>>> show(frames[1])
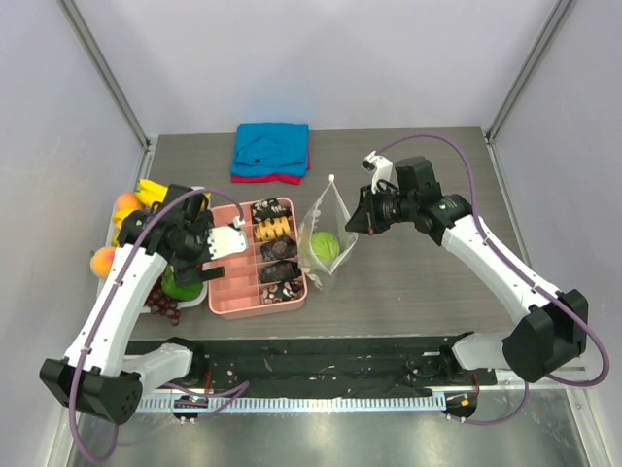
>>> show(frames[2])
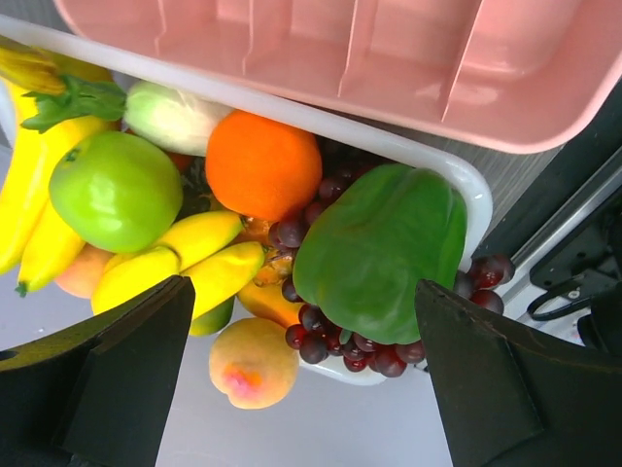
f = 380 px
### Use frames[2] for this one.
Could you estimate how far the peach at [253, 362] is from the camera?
about 0.302 meters

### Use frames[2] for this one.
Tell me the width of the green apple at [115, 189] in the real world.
about 0.074 meters

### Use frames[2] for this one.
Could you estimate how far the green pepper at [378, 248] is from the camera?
about 0.174 meters

